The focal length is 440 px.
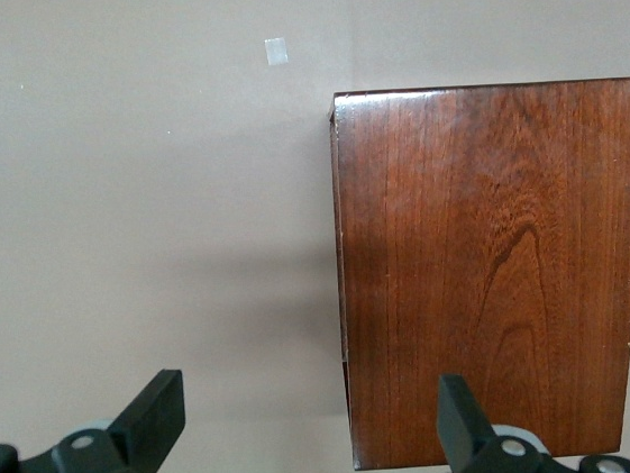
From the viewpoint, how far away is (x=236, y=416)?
629 millimetres

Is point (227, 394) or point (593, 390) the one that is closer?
point (593, 390)

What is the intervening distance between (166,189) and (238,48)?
19.7 centimetres

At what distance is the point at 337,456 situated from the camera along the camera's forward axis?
64.3 centimetres

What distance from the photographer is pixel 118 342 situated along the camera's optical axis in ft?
1.991

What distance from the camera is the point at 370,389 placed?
39.1cm

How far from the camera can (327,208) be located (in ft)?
1.870

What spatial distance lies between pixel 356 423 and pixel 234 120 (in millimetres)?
378

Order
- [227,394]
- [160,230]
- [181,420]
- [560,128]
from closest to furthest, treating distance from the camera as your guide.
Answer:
[181,420]
[560,128]
[160,230]
[227,394]

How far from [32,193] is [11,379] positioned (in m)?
0.270

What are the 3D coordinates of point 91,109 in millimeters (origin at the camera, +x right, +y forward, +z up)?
(-279, 546, 158)

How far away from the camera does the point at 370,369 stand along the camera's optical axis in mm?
387

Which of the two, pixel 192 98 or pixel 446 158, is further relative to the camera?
pixel 192 98

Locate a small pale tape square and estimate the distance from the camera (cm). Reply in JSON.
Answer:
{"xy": [276, 51], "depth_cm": 53.3}

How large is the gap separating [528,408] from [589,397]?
0.057m

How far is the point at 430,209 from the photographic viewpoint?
0.359m

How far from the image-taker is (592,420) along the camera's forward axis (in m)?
0.401

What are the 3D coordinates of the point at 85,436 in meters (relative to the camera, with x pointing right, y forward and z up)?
(-0.061, 0.115, -0.053)
